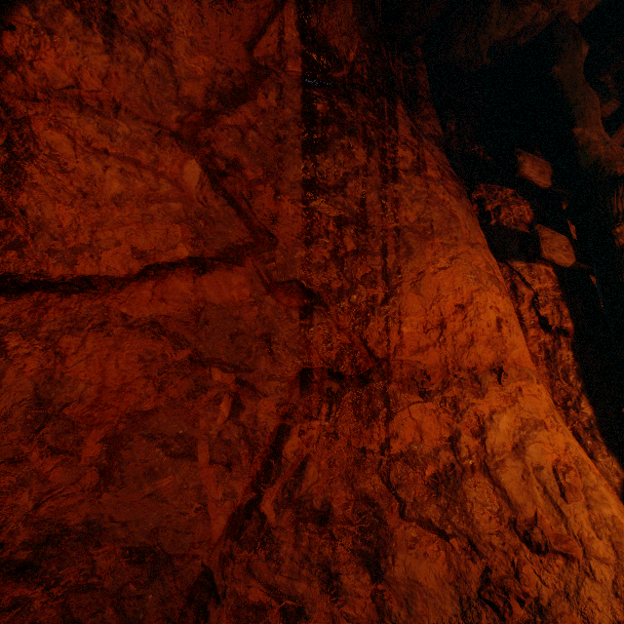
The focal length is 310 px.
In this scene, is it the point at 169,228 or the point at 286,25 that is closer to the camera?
the point at 169,228

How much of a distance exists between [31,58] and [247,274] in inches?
55.1

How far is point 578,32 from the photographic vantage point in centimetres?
270

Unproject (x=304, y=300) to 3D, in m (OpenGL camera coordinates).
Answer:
(-0.04, 0.06, -1.76)

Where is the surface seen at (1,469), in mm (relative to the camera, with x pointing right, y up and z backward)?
(-1207, -612, -1213)

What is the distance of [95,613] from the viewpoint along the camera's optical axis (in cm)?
130

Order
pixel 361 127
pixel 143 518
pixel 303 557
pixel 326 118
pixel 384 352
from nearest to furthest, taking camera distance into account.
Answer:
1. pixel 143 518
2. pixel 303 557
3. pixel 384 352
4. pixel 326 118
5. pixel 361 127

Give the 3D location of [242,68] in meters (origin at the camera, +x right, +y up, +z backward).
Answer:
(-0.42, 1.47, -1.88)

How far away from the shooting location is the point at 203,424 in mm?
1531

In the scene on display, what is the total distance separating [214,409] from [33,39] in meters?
1.95

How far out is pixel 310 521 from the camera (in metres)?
1.54

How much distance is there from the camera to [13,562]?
122 cm

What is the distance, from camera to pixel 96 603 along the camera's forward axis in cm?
131

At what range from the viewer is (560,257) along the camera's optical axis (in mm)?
2166

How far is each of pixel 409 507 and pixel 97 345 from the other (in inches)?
67.2

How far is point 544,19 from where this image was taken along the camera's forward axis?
2.77 metres

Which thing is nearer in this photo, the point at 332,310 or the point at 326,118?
the point at 332,310

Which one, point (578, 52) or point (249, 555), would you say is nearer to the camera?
point (249, 555)

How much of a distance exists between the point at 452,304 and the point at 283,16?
2063 millimetres

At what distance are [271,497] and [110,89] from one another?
2.25 metres

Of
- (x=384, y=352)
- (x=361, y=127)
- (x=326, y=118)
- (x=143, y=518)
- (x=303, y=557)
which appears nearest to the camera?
(x=143, y=518)

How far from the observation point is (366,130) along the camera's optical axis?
2.13m

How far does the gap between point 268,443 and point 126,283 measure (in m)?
1.06
